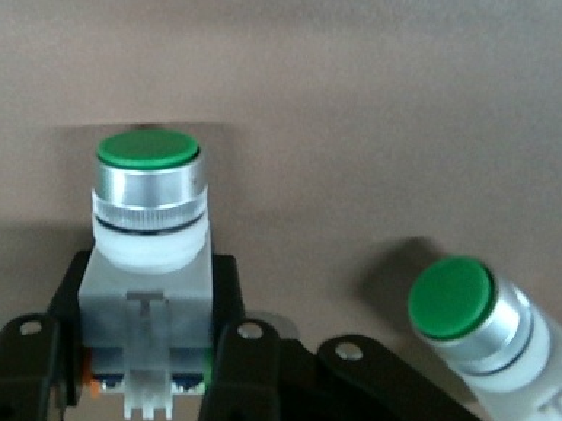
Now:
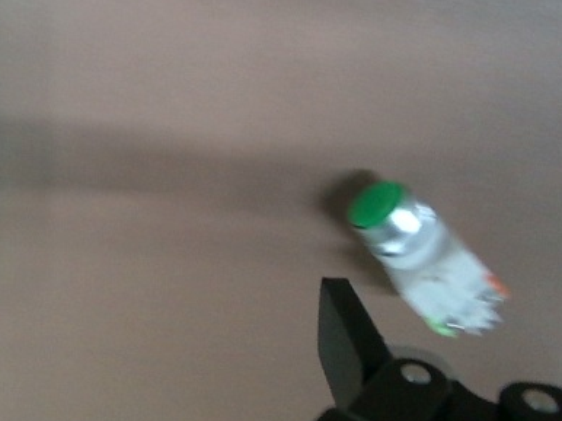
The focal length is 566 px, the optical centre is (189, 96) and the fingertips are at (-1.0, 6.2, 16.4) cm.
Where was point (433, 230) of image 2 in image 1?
[535, 329]
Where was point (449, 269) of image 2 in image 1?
out of view
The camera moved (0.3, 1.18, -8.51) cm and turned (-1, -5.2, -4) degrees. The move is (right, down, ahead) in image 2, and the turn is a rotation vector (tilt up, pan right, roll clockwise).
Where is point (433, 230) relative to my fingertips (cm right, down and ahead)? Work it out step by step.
Same point in image 1: (535, 329)
Lens distortion: small
Without the rotation = (535, 329) rotated by (1, 5.2, 4) degrees = (589, 358)
Shift in x = 589 - 433 = 156 px
Pixels from centre = 589 - 189 = 400 px
Depth = (focal length × move right - pixels from centre × move ahead) / shift = (566 × 0.3 - 400 × (-8.51)) / 156 = (169.8 - (-3404)) / 156 = 3573.8 / 156 = 22.9 cm
Right of the camera = (x - centre x) × depth / focal length = (433 - 189) × 22.9 / 566 = 9.9 cm
Down from the camera = (y - centre y) × depth / focal length = (230 - 96) × 22.9 / 566 = 5.4 cm
Offset = (right, down, depth) - fingertips = (9.9, 5.4, 22.9) - (-1.0, 6.2, 16.4) = (10.9, -0.8, 6.5) cm
Between the fingers? no
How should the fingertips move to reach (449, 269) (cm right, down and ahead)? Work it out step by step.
Same point in image 1: out of view, so can't triangulate
Estimated depth ≈ 21.7 cm
Right of the camera = (x - centre x) × depth / focal length = (449 - 189) × 21.7 / 566 = 10.0 cm
Down from the camera = (y - centre y) × depth / focal length = (269 - 96) × 21.7 / 566 = 6.6 cm
Offset = (right, down, depth) - fingertips = (10.0, 6.6, 21.7) - (-1.0, 6.2, 16.4) = (11.0, 0.4, 5.3) cm
Between the fingers? no
